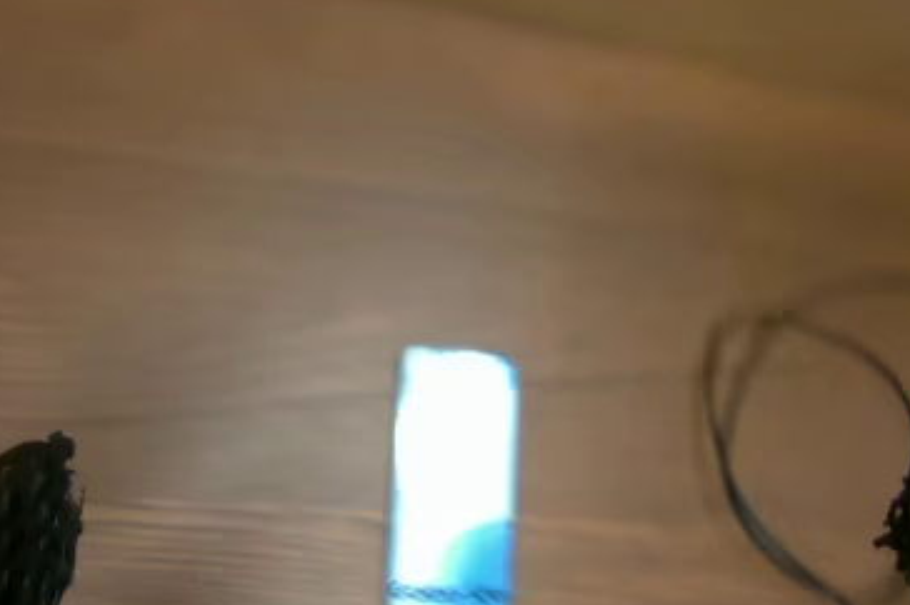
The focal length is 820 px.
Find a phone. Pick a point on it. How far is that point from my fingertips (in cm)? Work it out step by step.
Where the fingertips would meet: at (457, 488), depth ~ 9.5 cm
Phone: at (453, 448), depth ~ 52.0 cm
Ahead = object depth - fingertip depth = 52.0 - 9.5 = 42.5 cm
Right of the fingertips ~ -0.7 cm
Down from the fingertips ~ 12.5 cm
Total distance = sqrt(ahead**2 + right**2 + down**2) = sqrt(42.5**2 + (-0.7)**2 + 12.5**2) = 44.3 cm
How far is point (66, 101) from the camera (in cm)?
52.9
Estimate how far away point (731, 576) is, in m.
0.55
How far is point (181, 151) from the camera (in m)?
0.54
